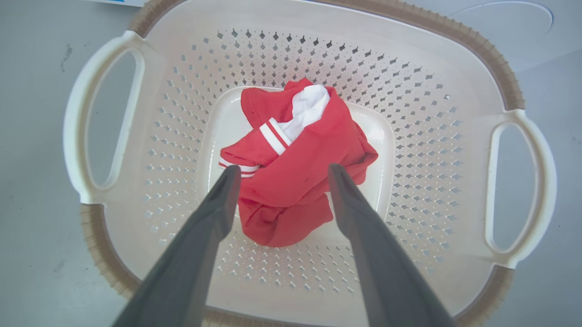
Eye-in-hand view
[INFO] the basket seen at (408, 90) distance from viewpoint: 9.6 inches
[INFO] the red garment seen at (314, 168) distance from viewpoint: 8.7 inches
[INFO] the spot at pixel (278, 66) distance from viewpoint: 10.2 inches
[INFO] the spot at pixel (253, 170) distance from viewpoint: 9.2 inches
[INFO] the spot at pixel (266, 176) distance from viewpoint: 8.7 inches
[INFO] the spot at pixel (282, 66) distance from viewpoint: 10.2 inches
